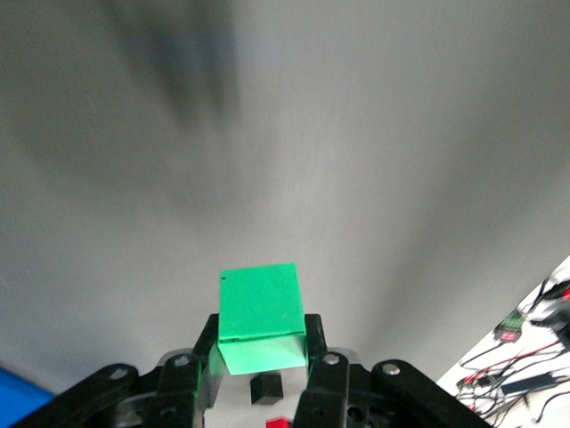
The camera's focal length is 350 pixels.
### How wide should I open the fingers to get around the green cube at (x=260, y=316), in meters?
~0.033 m

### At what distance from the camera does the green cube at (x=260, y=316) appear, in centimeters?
~13.6 cm

